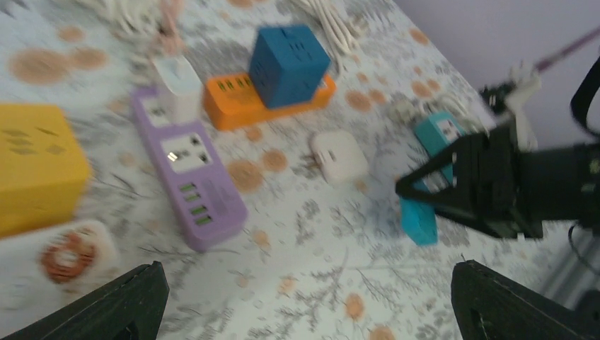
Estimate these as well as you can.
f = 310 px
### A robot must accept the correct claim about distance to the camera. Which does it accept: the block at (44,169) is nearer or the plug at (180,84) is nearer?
The block is nearer

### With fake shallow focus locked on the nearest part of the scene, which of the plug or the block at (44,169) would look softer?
The plug

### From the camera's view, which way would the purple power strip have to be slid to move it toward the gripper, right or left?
Right

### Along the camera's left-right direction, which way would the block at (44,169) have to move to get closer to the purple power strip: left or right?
Right

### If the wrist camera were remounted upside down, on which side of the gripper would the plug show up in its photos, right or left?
Right

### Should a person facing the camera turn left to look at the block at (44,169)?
No

